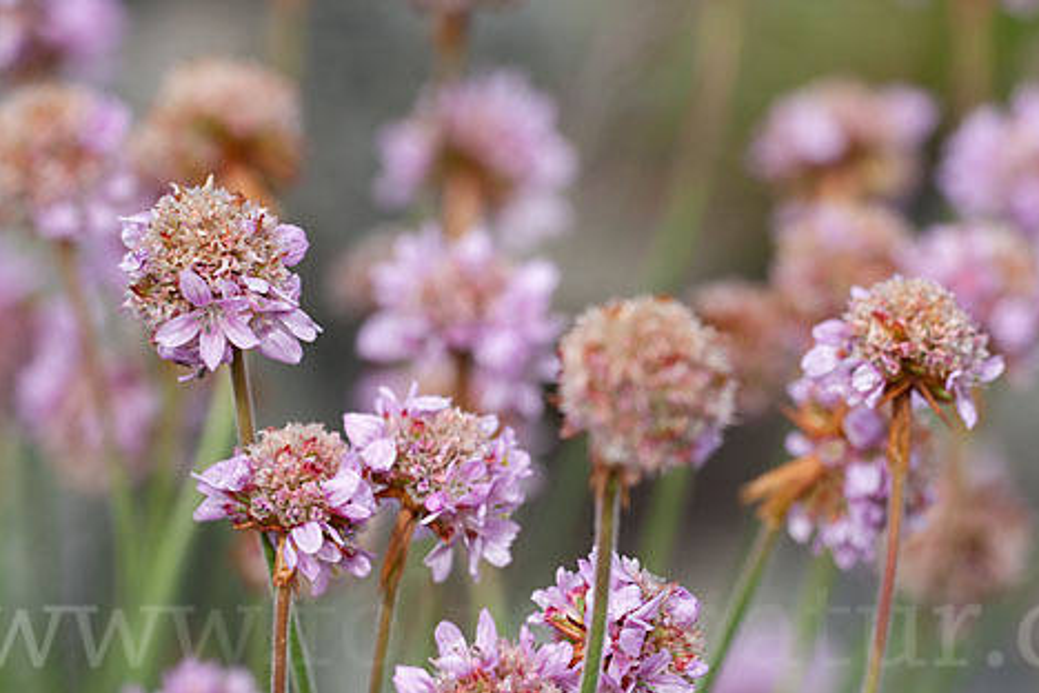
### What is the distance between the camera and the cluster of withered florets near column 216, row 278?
20.7 centimeters or so.

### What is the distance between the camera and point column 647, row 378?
19.5 centimeters or so.

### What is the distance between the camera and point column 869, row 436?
24.4 centimeters or so.

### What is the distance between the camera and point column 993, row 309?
29.4 centimeters or so.

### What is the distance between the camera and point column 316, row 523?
20.8 centimeters or so.

